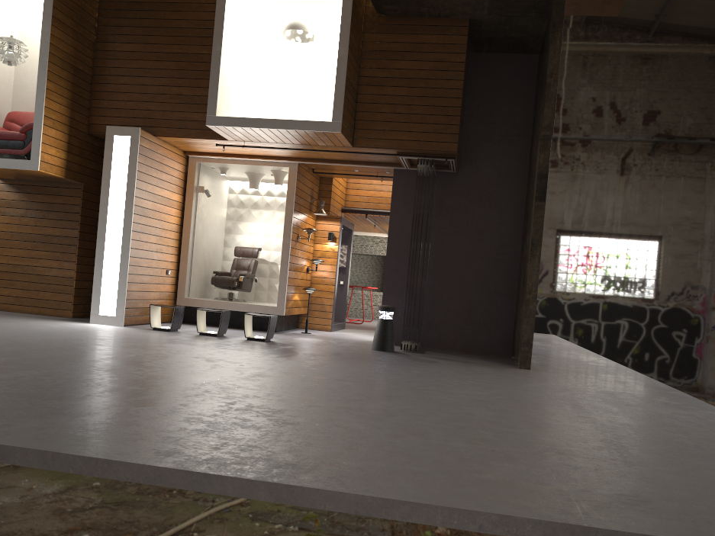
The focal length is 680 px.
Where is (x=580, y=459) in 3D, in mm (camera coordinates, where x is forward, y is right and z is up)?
(4018, 1343, -1154)

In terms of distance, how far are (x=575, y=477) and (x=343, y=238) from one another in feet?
37.5

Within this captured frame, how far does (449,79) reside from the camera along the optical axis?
10272 mm

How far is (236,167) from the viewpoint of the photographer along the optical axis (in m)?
12.4

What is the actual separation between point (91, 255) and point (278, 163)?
140 inches

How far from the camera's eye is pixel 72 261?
11.2 m

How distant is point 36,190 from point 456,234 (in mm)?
7064

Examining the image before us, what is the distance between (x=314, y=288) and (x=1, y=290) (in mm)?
5285

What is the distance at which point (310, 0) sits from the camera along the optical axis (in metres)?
11.5

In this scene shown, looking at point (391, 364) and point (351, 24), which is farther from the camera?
point (351, 24)

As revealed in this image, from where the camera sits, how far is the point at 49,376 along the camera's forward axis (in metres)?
5.32

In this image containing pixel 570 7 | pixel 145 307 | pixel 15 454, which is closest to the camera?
pixel 15 454

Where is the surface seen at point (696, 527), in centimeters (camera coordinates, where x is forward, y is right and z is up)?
(289, 148, -113)

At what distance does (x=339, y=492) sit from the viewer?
2.96 m

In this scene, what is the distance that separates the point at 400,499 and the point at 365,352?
6.74m

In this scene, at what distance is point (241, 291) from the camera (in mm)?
13729

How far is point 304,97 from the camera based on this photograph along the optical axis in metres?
11.4

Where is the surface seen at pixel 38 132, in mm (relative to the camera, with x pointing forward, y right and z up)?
(10071, -4694, 1994)

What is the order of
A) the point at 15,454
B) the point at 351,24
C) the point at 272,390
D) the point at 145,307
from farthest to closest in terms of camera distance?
1. the point at 145,307
2. the point at 351,24
3. the point at 272,390
4. the point at 15,454

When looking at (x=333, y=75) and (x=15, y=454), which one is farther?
(x=333, y=75)

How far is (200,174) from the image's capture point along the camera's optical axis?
40.8 feet

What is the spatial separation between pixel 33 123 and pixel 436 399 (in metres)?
7.82

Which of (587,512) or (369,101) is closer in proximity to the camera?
(587,512)
